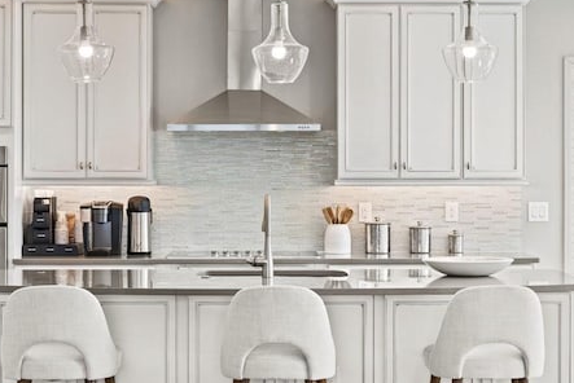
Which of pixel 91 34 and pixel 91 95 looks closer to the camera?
pixel 91 34

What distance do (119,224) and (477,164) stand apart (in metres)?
2.26

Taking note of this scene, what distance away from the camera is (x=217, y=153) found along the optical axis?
6.69 meters

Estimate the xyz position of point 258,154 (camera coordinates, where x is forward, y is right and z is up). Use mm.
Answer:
(6702, -187, 242)

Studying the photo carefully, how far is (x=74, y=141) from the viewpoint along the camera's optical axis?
6308 mm

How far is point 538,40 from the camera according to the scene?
669cm

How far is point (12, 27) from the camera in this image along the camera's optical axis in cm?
615

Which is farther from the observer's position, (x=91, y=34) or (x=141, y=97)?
(x=141, y=97)

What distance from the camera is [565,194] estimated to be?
264 inches

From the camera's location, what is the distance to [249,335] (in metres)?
3.97

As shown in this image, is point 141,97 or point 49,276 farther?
point 141,97

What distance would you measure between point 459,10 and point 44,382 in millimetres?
3473

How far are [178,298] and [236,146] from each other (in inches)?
94.0

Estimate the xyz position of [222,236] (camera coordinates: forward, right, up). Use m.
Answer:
(6.68, -0.42, -0.29)

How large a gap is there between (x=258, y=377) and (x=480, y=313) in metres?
0.90

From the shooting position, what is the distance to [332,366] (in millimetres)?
4037

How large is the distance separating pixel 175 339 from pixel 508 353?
1406mm

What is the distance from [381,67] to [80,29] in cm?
225

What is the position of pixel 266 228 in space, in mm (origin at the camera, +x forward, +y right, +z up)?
(4545, -92, -164)

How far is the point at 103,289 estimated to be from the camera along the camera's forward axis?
4284mm

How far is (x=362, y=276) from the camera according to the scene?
4.84 m
